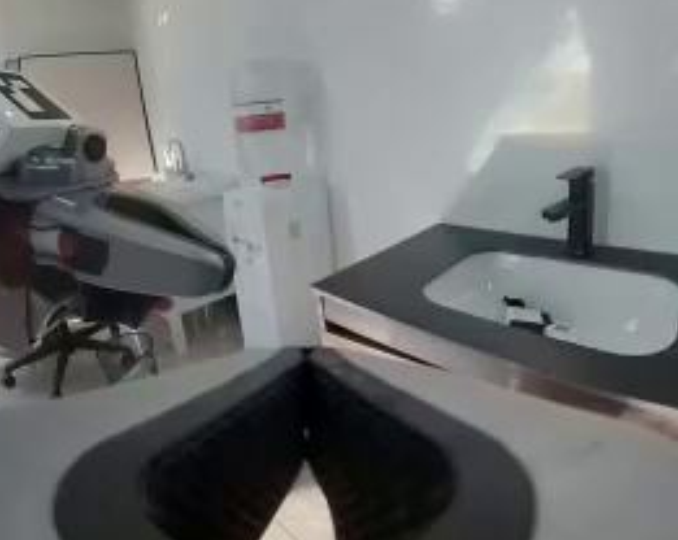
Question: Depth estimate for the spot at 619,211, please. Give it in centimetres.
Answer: 73.6 cm

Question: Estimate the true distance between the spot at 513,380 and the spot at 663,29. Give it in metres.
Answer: 0.673 m

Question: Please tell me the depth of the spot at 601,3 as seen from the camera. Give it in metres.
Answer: 0.573 m

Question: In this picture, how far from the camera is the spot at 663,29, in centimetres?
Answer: 52.2 cm

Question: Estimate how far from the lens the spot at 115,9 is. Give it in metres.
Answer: 2.202 m

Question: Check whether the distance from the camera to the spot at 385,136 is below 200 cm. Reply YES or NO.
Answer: YES

